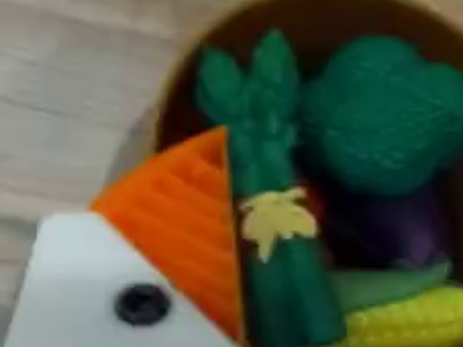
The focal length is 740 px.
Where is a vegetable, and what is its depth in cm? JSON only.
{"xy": [392, 117], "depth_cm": 23.4}
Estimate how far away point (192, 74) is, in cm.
23.8
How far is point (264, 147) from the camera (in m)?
0.229
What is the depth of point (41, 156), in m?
0.302
